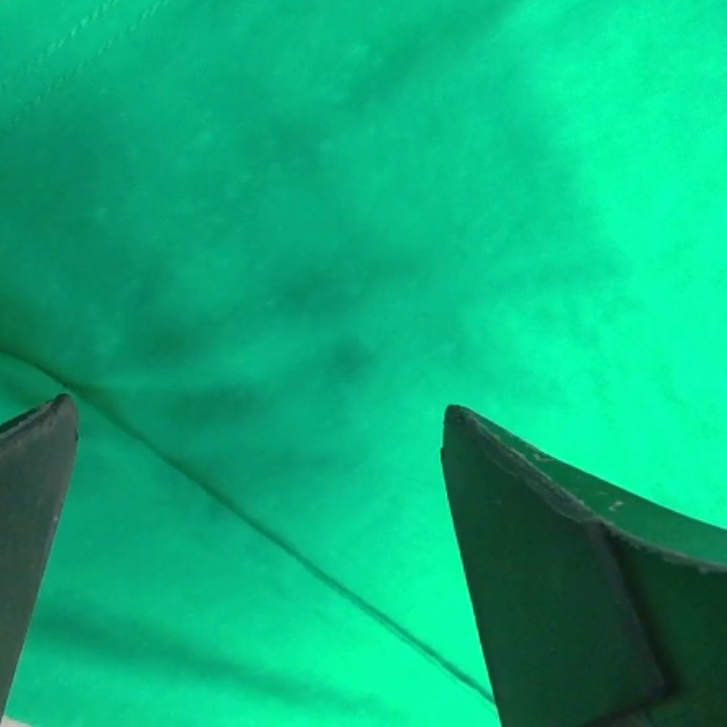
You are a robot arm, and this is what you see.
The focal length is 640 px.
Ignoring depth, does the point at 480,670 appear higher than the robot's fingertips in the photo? no
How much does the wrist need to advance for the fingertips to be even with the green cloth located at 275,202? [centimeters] 5.0
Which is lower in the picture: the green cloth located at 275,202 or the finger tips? the finger tips
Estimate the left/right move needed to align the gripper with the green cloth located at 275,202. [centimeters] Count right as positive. +0.4
